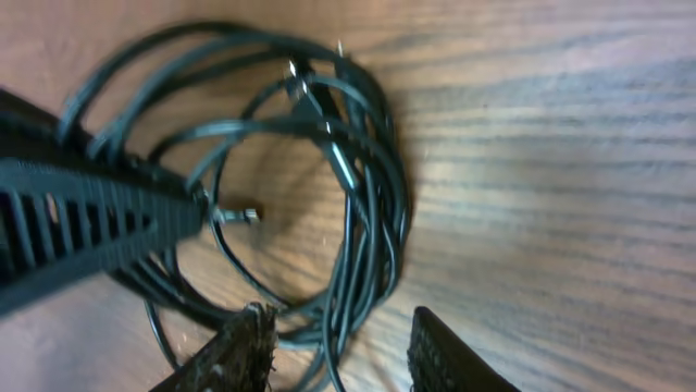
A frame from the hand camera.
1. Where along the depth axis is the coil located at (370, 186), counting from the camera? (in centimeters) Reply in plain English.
Looking through the camera, the coil located at (370, 186) is about 15.3cm away.
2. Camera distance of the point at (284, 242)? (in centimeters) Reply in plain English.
Measured from the camera, the point at (284, 242) is 19.9cm away.
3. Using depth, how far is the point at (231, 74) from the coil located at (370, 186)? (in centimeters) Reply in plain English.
The segment joining the point at (231, 74) and the coil located at (370, 186) has a length of 12.3cm.
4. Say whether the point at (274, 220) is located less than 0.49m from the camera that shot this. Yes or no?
yes
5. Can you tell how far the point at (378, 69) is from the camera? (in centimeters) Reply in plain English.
The point at (378, 69) has a depth from the camera of 16.8cm.
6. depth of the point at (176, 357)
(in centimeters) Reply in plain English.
The point at (176, 357) lies at roughly 25.0cm from the camera.
